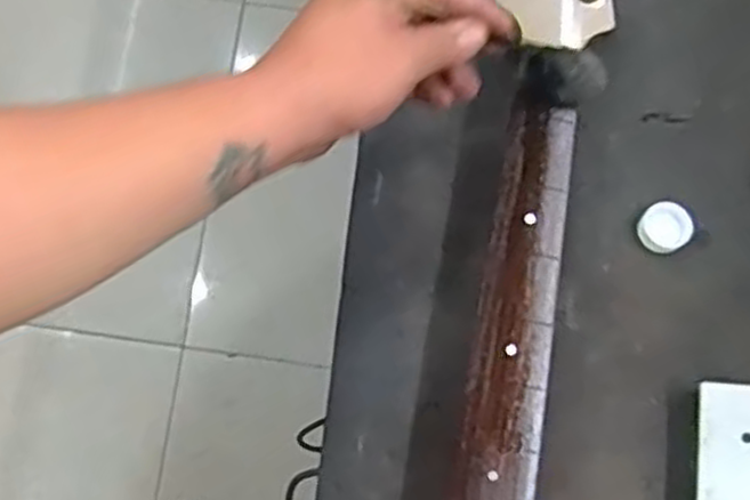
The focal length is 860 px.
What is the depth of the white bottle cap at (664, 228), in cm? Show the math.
Endpoints: (634, 228), (695, 228)
Real size: about 3.9 cm
Size in the image = 695 - 634 = 61 px
Depth = focal length * real size / size in the image = 860 * 3.9 / 61 = 55.0 cm
